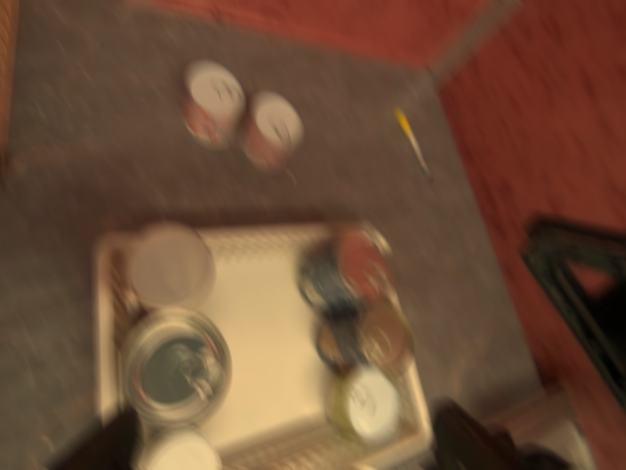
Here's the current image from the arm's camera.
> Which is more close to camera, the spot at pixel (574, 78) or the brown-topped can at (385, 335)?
the brown-topped can at (385, 335)
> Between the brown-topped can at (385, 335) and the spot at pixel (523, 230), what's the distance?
528 mm
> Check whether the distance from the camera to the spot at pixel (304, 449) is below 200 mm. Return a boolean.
false
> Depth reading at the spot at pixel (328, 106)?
598 mm
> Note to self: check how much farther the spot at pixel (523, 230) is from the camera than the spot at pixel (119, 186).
343 mm
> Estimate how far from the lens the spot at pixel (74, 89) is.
379 mm
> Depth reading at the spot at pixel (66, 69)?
383 mm
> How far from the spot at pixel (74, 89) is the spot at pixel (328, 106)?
408 mm
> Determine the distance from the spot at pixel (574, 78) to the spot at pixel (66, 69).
853 mm
